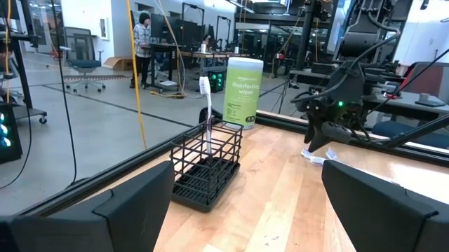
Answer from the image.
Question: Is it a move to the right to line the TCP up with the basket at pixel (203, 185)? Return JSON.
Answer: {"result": false}

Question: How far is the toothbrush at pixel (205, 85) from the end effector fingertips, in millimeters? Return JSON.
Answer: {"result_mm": 293}

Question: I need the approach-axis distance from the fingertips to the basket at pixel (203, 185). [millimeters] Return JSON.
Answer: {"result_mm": 238}

